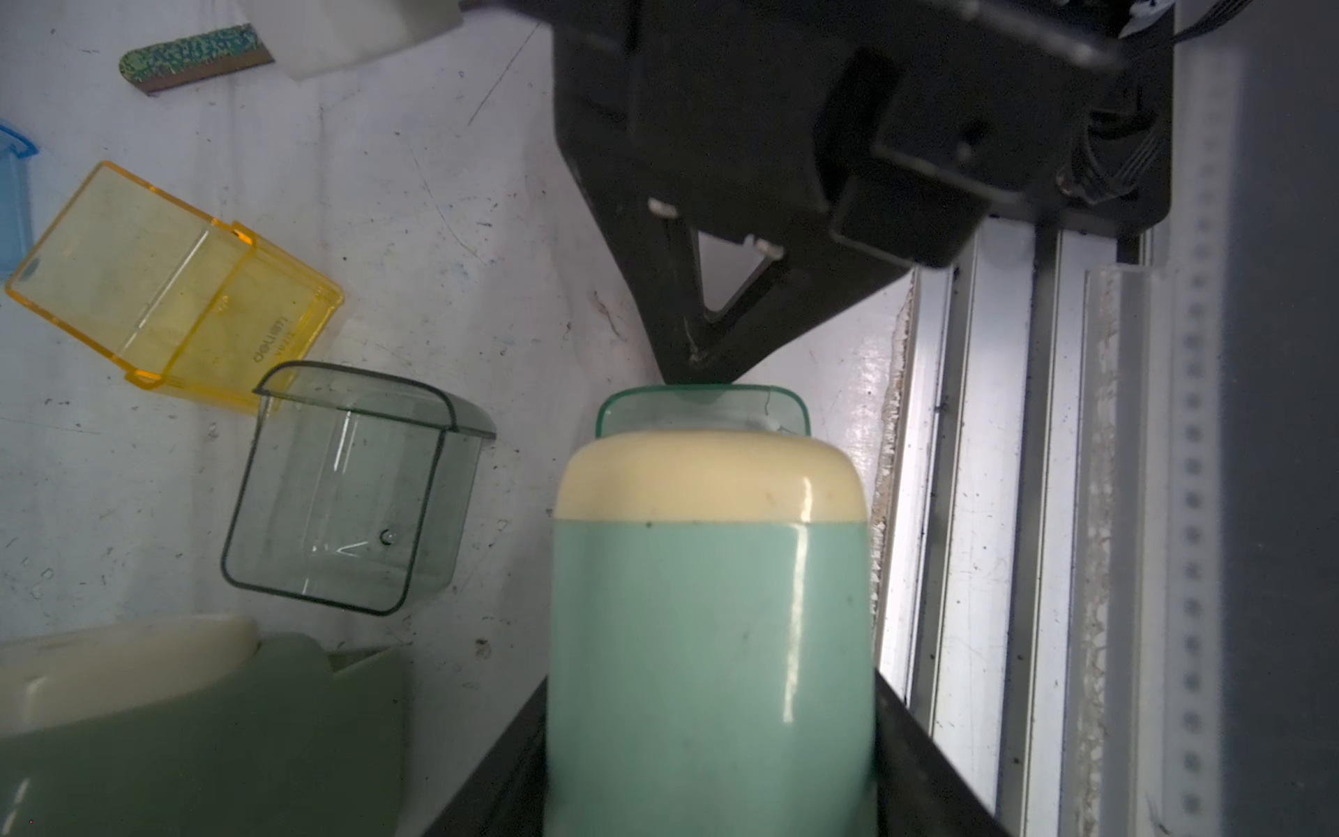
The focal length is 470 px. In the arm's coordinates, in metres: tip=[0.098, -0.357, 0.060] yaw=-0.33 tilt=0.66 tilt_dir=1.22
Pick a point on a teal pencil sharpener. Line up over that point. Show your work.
Teal pencil sharpener: pixel (710, 617)
Spot straight below the gripper: (694, 686)
Error right in the image ≈ 0.002 m
Error up in the image ≈ 0.019 m
Image right, in the arm's axes = (cos(yaw), sin(yaw)) = (cos(-0.33), sin(-0.33)) = (0.946, -0.324)
Image up, in the arm's axes = (-sin(yaw), cos(yaw)) = (0.324, 0.946)
Move = error right × image right + error up × image up = 0.002 × (0.946, -0.324) + 0.019 × (0.324, 0.946) = (0.008, 0.017) m
New position = tip + move = (0.098, -0.357) + (0.008, 0.017) = (0.106, -0.340) m
Distance to move = √(0.008² + 0.017²) = 0.019 m
Lined up before moving (within 0.02 m)? 0.019 < 0.02, so yes
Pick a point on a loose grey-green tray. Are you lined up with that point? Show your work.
Loose grey-green tray: pixel (347, 494)
Spot straight below the gripper: (694, 686)
Error right in the image ≈ -0.106 m
Error up in the image ≈ 0.039 m
Image right, in the arm's axes = (cos(yaw), sin(yaw)) = (cos(-0.33), sin(-0.33)) = (0.946, -0.324)
Image up, in the arm's axes = (-sin(yaw), cos(yaw)) = (0.324, 0.946)
Move = error right × image right + error up × image up = -0.106 × (0.946, -0.324) + 0.039 × (0.324, 0.946) = (-0.088, 0.071) m
New position = tip + move = (0.098, -0.357) + (-0.088, 0.071) = (0.010, -0.286) m
Distance to move = √((-0.088)² + 0.071²) = 0.113 m
Lined up (within 0.02 m)? 0.113 ≥ 0.02, so no
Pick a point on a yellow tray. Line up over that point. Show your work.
Yellow tray: pixel (166, 282)
Spot straight below the gripper: (694, 686)
Error right in the image ≈ -0.173 m
Error up in the image ≈ 0.104 m
Image right, in the arm's axes = (cos(yaw), sin(yaw)) = (cos(-0.33), sin(-0.33)) = (0.946, -0.324)
Image up, in the arm's axes = (-sin(yaw), cos(yaw)) = (0.324, 0.946)
Move = error right × image right + error up × image up = -0.173 × (0.946, -0.324) + 0.104 × (0.324, 0.946) = (-0.130, 0.154) m
New position = tip + move = (0.098, -0.357) + (-0.130, 0.154) = (-0.032, -0.203) m
Distance to move = √((-0.130)² + 0.154²) = 0.202 m
Lined up before moving (within 0.02 m)? 0.202 ≥ 0.02, so no
